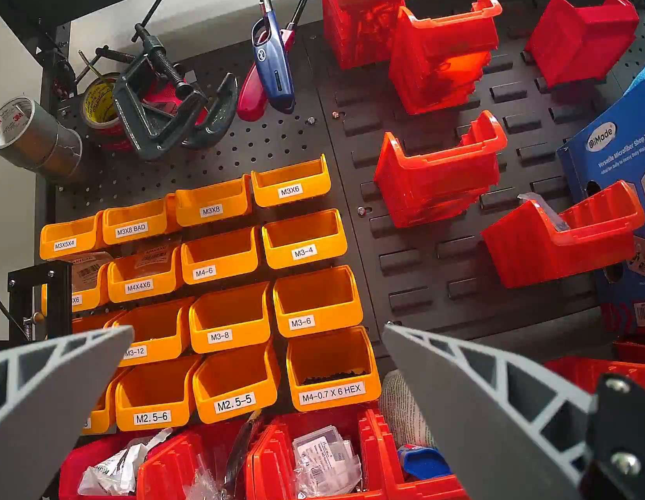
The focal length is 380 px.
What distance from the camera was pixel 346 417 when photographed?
406mm

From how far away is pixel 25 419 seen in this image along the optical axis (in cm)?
6.2

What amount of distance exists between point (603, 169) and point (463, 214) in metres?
0.17

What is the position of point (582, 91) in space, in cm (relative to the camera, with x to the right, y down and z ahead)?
(39.2, -22.8, 53.9)

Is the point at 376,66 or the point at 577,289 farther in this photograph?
the point at 376,66

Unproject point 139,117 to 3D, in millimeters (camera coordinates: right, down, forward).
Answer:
(-212, -157, 411)

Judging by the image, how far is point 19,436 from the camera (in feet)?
0.20

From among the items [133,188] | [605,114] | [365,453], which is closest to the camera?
[365,453]

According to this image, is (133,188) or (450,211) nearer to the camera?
(450,211)

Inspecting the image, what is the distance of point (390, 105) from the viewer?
543mm

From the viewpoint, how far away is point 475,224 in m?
0.51

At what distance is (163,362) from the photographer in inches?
17.14

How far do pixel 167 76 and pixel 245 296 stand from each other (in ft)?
0.92

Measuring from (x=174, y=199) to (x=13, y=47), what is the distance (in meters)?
0.84

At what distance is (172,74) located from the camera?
406 mm

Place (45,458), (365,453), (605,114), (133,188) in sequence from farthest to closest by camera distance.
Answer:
(133,188) → (605,114) → (365,453) → (45,458)

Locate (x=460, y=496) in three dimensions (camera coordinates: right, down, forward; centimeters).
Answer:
(10.5, 18.1, 27.6)

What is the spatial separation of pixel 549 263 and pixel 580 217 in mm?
108

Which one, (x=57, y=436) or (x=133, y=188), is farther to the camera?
(x=133, y=188)

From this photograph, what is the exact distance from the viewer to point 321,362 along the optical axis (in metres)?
0.46

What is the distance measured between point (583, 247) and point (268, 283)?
1.033 feet

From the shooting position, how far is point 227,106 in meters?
0.41
